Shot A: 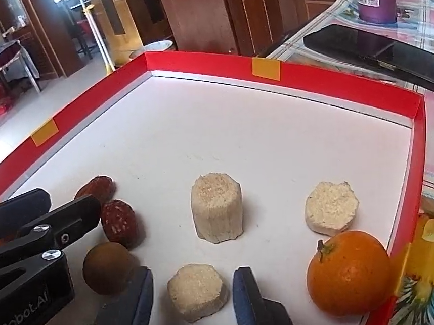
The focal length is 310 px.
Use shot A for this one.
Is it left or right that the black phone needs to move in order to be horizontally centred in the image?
left
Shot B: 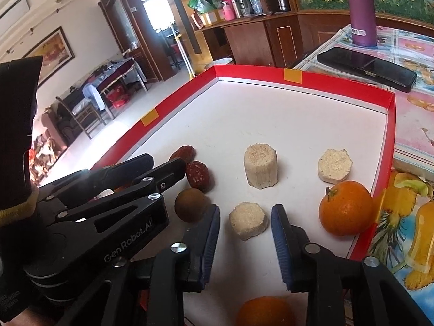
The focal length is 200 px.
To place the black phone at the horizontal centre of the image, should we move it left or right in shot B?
left
